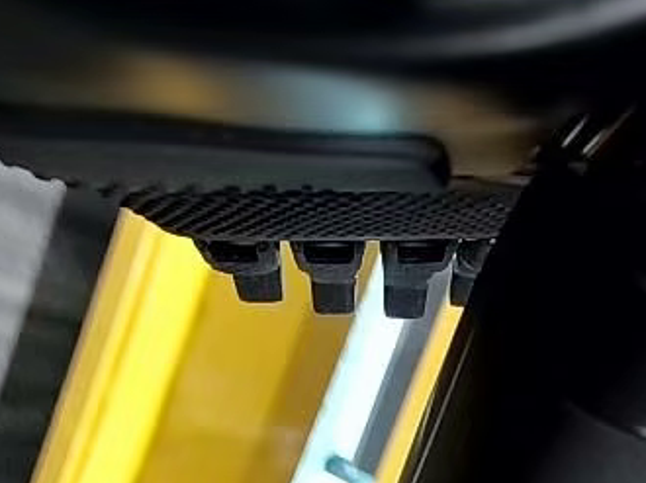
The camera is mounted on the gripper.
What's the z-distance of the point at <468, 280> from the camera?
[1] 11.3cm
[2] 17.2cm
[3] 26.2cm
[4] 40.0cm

2

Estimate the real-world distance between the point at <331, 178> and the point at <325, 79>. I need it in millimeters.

15mm.

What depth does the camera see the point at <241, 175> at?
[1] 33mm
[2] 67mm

2

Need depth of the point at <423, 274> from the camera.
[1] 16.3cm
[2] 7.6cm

1

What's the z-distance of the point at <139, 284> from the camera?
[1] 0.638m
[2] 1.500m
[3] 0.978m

1

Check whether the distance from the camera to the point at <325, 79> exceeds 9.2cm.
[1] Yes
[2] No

2

